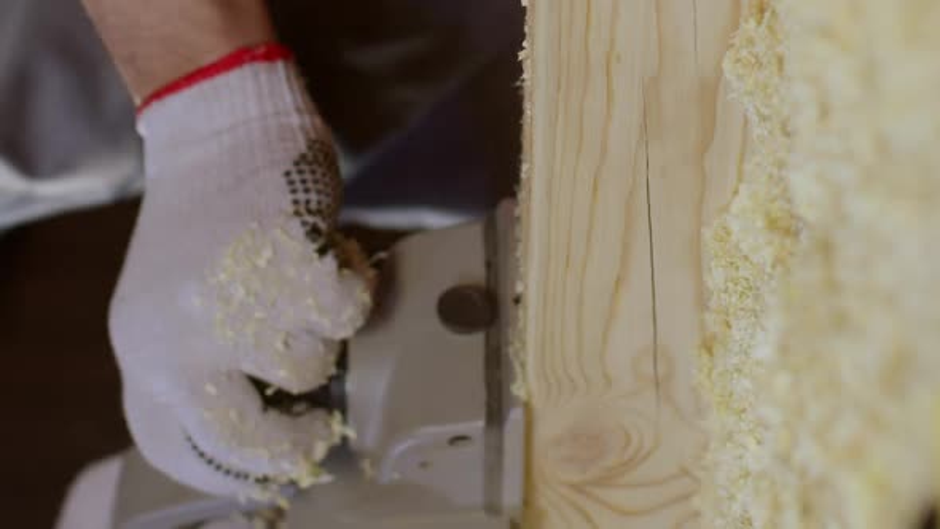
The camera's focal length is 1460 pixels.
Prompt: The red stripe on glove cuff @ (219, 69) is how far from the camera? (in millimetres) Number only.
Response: 635

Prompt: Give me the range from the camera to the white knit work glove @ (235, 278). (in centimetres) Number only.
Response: 57.8

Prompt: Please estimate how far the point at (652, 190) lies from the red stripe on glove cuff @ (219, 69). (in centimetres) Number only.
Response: 25.7

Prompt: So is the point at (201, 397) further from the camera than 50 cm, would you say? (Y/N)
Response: Y.

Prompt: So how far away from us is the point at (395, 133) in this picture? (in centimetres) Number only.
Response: 79.0

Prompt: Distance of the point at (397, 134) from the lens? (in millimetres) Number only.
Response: 788

